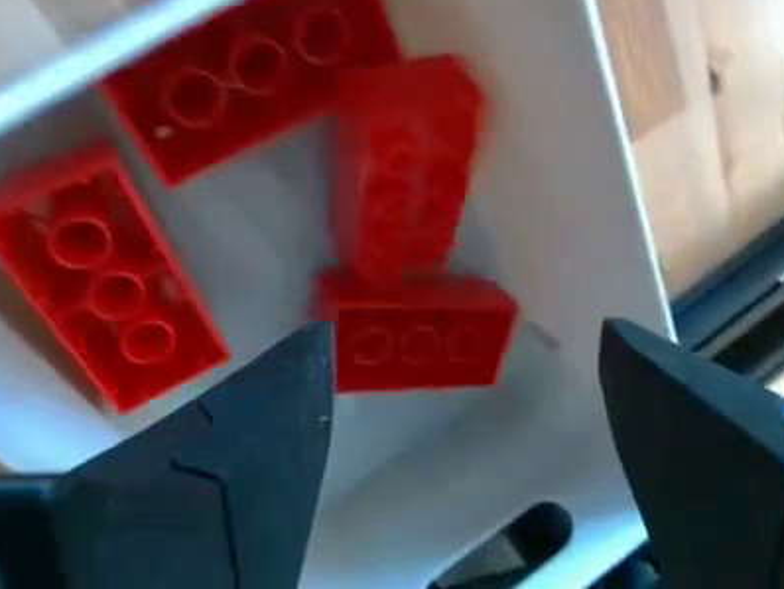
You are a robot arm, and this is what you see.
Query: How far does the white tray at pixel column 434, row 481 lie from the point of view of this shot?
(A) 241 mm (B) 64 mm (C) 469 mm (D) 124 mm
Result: (A)
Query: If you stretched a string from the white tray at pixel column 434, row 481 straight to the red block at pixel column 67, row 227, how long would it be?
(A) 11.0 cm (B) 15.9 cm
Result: (B)
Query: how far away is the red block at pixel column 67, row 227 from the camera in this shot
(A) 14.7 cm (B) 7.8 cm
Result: (A)
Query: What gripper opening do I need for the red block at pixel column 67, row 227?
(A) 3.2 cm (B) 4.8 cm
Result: (A)
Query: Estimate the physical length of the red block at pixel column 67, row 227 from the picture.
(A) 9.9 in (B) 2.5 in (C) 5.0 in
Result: (B)
